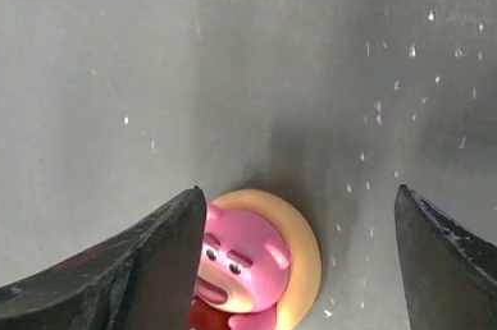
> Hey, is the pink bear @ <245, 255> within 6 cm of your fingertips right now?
Yes.
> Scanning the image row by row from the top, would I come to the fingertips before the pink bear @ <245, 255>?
Yes.
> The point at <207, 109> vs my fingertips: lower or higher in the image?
Higher.
